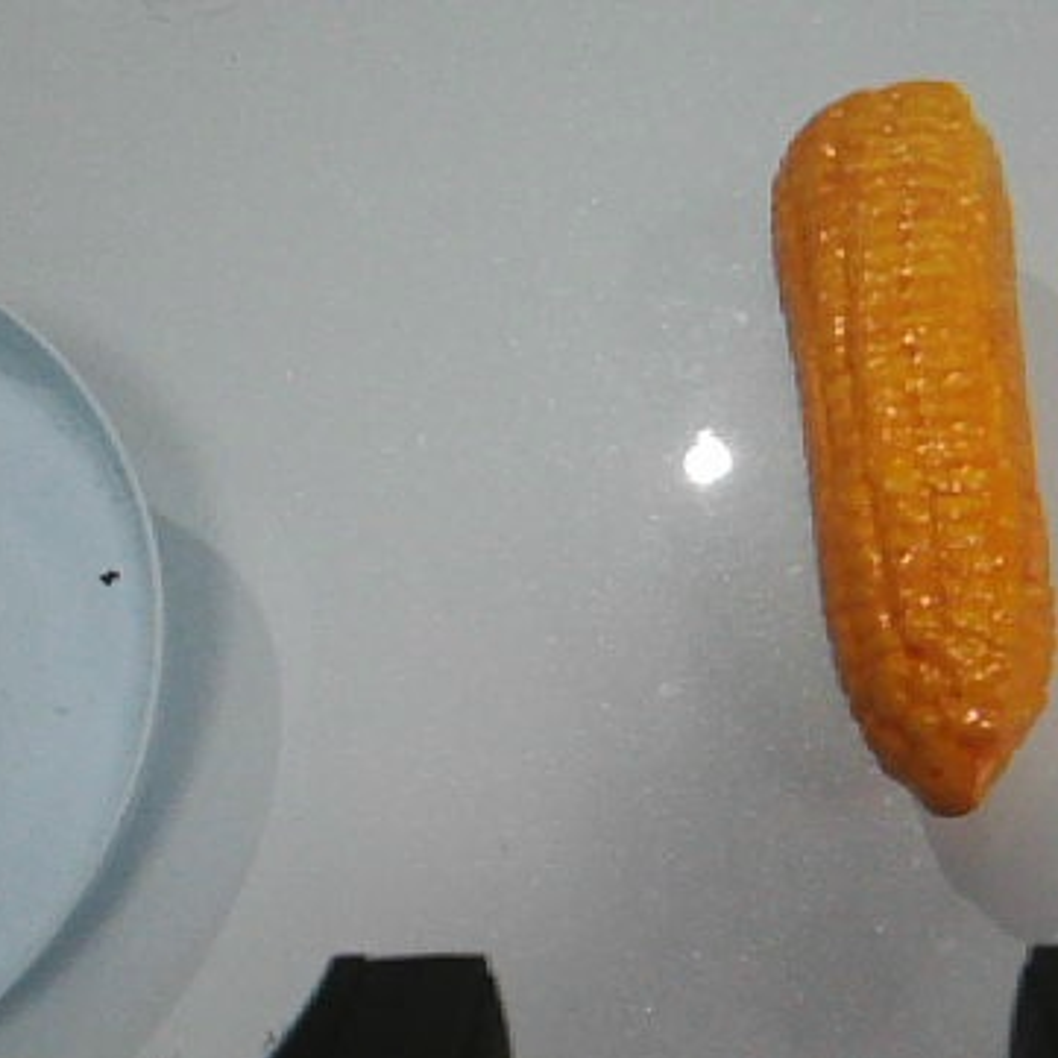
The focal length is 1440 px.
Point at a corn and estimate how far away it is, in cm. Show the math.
Location: (892, 227)
Opposite edges: (875, 92), (959, 814)
Apparent size = √((959 - 875)² + (814 - 92)²) = 727 px
Actual size ≈ 13.1 cm
Depth = focal length · actual size / apparent size = 1440 · 13.1 / 727 = 25.9 cm
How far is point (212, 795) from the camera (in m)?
0.297
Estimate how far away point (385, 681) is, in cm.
29.6
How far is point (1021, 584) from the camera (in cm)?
23.4
